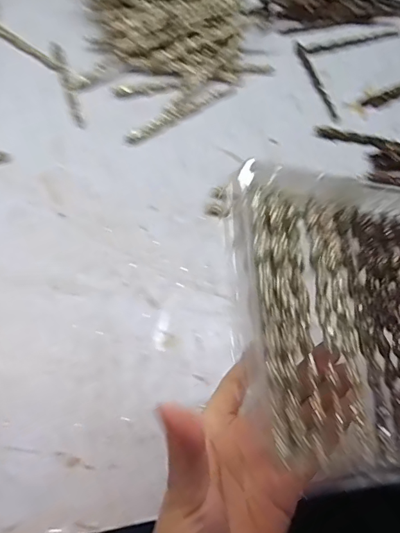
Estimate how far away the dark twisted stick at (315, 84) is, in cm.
60.9
